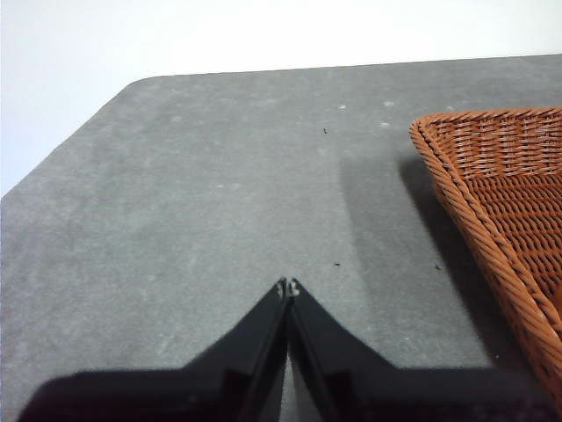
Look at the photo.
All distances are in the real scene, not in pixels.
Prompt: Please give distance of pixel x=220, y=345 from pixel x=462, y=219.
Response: roughly 19.8 cm

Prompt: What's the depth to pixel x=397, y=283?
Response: 28.1 cm or so.

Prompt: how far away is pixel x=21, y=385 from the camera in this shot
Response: That's 23.3 cm.

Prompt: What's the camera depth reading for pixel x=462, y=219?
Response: 24.3 cm.

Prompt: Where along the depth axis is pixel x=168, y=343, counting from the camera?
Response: It's about 25.2 cm away.

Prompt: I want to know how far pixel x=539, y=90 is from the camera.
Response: Somewhere near 56.8 cm.

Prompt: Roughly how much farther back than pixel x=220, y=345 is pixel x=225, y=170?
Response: Pixel x=225, y=170 sits 34.4 cm further back.

